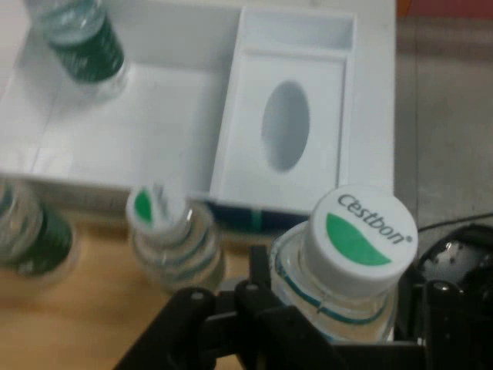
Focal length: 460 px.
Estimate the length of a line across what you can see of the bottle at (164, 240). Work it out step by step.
Physical size ≈ 5.4 cm
Edges: (133, 245), (218, 232)
Apparent size = √((218 − 133)² + (245 − 232)²) = 86 px
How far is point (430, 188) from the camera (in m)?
1.07
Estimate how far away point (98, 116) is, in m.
0.48
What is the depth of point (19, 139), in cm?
43.4
